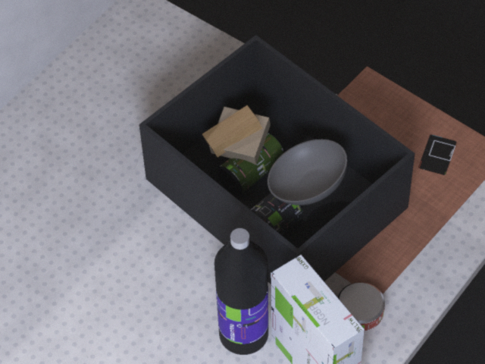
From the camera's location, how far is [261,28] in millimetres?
3815

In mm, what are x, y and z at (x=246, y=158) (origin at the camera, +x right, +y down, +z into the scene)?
(8, -44, 2701)

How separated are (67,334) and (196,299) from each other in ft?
0.786

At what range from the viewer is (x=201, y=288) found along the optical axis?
2.632m

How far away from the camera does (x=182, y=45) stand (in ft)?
9.747

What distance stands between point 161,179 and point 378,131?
41.6 centimetres

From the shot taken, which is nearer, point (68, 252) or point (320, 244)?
point (320, 244)

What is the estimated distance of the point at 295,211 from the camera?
2654 millimetres

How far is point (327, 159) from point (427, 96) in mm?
1061

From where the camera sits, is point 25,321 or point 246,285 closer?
point 246,285

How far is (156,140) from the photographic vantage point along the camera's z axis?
8.606 feet

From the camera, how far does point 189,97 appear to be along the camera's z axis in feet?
8.841

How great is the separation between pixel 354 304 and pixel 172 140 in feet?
1.563

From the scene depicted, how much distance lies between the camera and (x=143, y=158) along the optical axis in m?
2.722

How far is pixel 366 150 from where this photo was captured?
106.04 inches

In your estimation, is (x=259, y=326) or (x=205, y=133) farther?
(x=205, y=133)

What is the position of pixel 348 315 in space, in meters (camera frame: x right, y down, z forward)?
(0.171, 0.214, 2.337)
